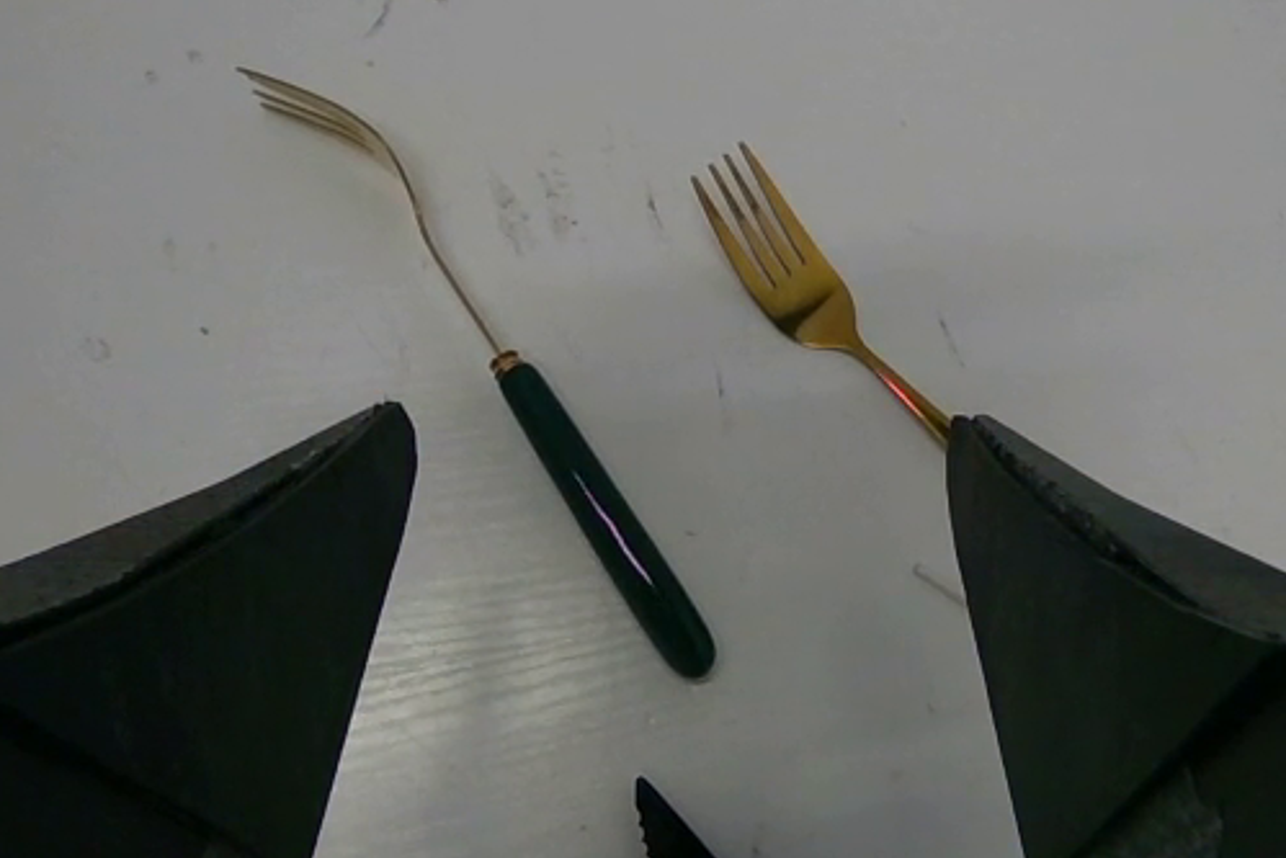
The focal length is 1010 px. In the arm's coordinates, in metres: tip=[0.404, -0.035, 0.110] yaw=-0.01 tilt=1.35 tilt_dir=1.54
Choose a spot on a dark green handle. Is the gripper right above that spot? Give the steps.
Dark green handle: pixel (624, 550)
Spot straight below the gripper: (650, 568)
Gap right in the image ≈ -0.006 m
Gap up in the image ≈ 0.004 m
Image right, in the arm's axes = (cos(yaw), sin(yaw)) = (cos(-0.01), sin(-0.01)) = (1.000, -0.010)
Image up, in the arm's axes = (-sin(yaw), cos(yaw)) = (0.010, 1.000)
Move = gap right × image right + gap up × image up = -0.006 × (1.000, -0.010) + 0.004 × (0.010, 1.000) = (-0.006, 0.004) m
New position = tip + move = (0.404, -0.035) + (-0.006, 0.004) = (0.398, -0.031) m
Distance to move = √((-0.006)² + 0.004²) = 0.007 m
Lined up (within 0.02 m)? 0.007 < 0.02, so yes
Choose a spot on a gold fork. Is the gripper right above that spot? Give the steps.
Gold fork: pixel (789, 279)
Spot straight below the gripper: (650, 568)
Gap right in the image ≈ 0.033 m
Gap up in the image ≈ 0.078 m
Image right, in the arm's axes = (cos(yaw), sin(yaw)) = (cos(-0.01), sin(-0.01)) = (1.000, -0.010)
Image up, in the arm's axes = (-sin(yaw), cos(yaw)) = (0.010, 1.000)
Move = gap right × image right + gap up × image up = 0.033 × (1.000, -0.010) + 0.078 × (0.010, 1.000) = (0.034, 0.078) m
New position = tip + move = (0.404, -0.035) + (0.034, 0.078) = (0.438, 0.043) m
Distance to move = √(0.034² + 0.078²) = 0.085 m
Lined up (within 0.02 m)? 0.085 ≥ 0.02, so no
